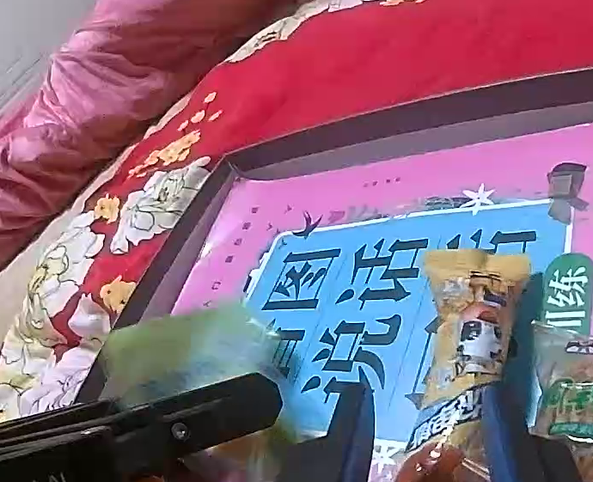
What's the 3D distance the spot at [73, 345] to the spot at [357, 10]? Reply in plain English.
I get 42.8 cm.

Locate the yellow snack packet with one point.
[461, 392]

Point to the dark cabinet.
The camera can't see the dark cabinet from here.

